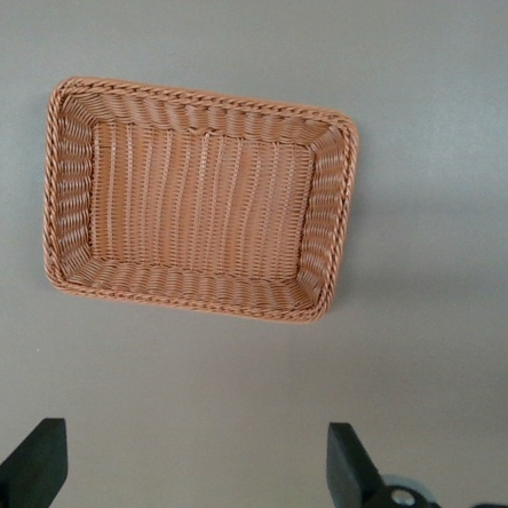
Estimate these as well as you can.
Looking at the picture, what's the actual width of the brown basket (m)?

0.243

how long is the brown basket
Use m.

0.344

